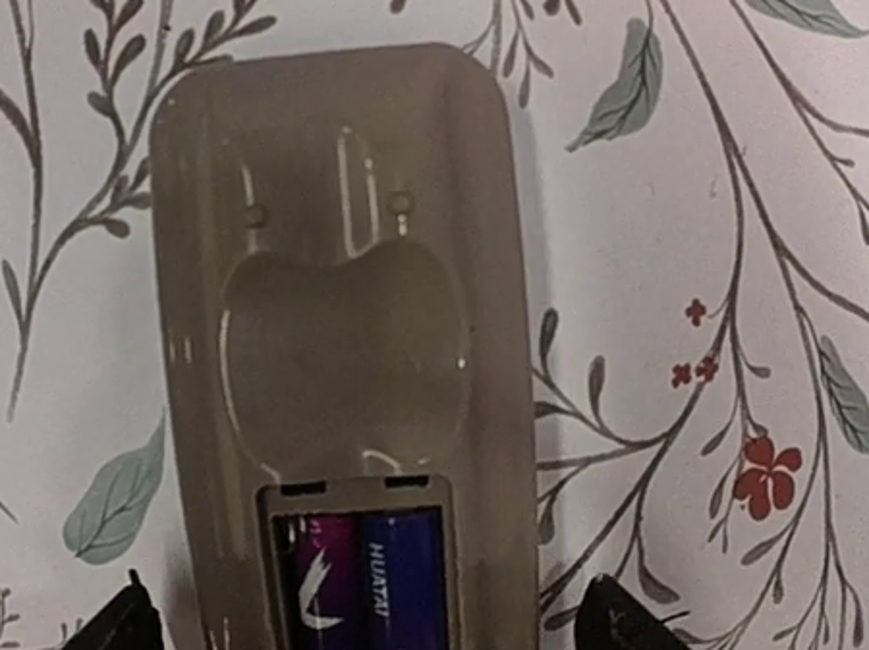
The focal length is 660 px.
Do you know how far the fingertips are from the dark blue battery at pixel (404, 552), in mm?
about 24 mm
